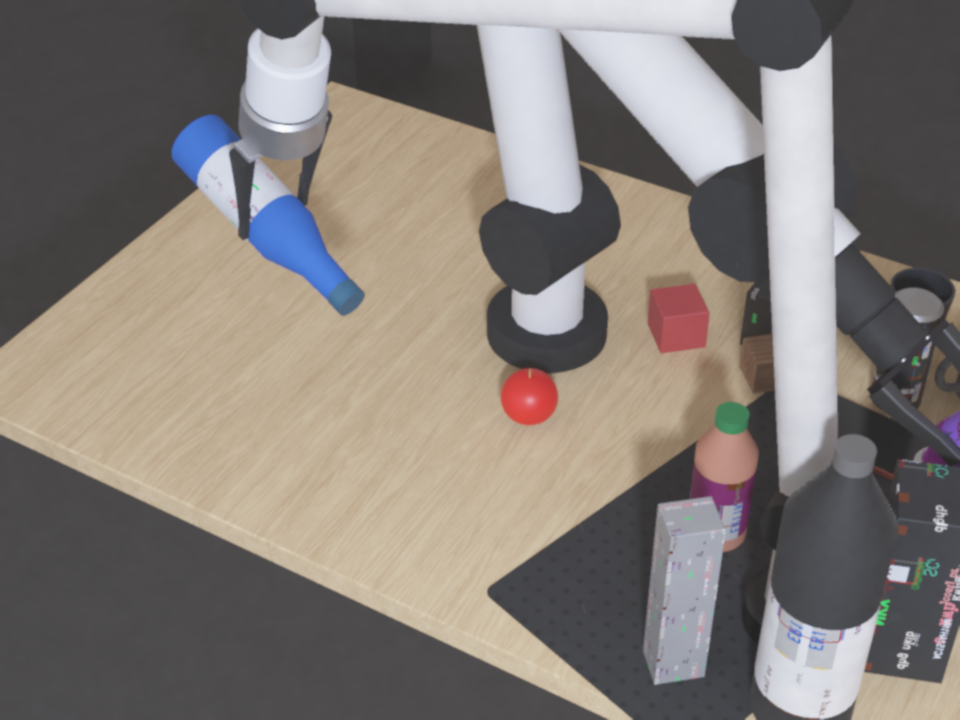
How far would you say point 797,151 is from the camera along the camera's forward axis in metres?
1.099

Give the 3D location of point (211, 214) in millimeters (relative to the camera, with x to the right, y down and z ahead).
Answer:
(-326, -177, 1911)

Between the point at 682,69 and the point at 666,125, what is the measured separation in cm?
5.0

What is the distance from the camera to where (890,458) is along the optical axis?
5.179 ft

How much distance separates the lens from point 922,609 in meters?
1.323

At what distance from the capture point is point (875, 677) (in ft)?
4.553

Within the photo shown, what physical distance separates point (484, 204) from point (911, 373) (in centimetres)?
58.0

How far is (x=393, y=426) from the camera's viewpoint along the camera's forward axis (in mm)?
1630

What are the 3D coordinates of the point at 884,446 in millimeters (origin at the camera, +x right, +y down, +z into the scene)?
(409, 87, 1592)

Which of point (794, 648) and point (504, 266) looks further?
point (504, 266)

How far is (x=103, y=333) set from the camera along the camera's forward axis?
1.744 meters

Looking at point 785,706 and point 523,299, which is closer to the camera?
point 785,706

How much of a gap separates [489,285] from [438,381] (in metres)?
0.173

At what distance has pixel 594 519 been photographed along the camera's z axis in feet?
5.017

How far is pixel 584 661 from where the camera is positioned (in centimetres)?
140.1

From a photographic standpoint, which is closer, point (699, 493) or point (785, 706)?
point (785, 706)

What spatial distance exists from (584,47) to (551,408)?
38.5 cm
